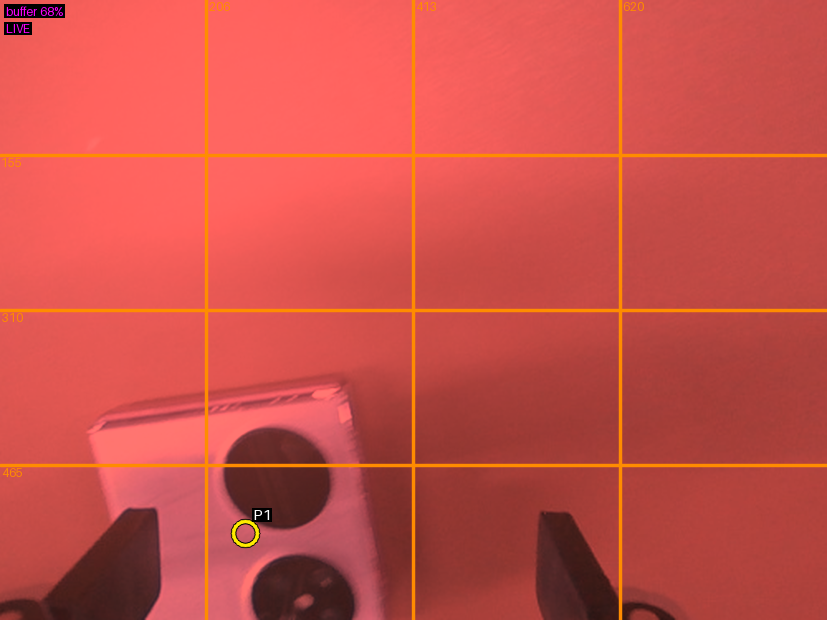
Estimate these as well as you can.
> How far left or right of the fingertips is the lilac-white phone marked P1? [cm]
3 left
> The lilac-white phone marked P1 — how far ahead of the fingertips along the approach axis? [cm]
2
